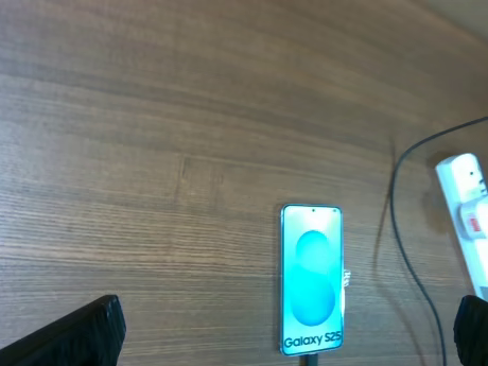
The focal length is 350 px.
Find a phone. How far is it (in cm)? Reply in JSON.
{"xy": [312, 261], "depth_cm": 35.2}
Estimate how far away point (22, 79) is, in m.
0.27
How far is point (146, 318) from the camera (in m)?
0.28
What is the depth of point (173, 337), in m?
0.29
